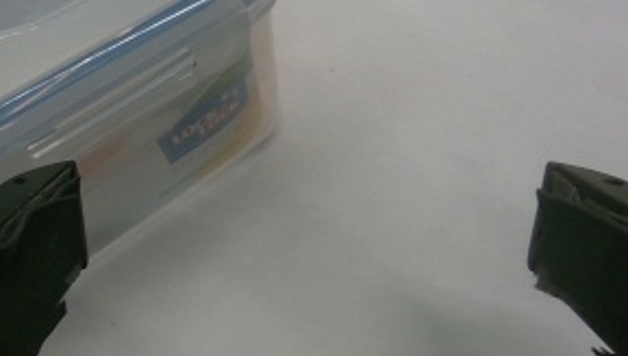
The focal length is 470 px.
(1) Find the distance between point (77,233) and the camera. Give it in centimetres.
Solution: Approximately 7.8 cm.
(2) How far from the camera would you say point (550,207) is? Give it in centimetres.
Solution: 8.6 cm or so.
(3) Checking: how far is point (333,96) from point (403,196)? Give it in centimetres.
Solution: Somewhere around 4.4 cm.
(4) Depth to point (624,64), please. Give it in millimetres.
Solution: Roughly 170 mm from the viewpoint.
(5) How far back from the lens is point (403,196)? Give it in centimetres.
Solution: 14.9 cm or so.
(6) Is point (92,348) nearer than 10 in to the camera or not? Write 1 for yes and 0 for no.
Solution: 1
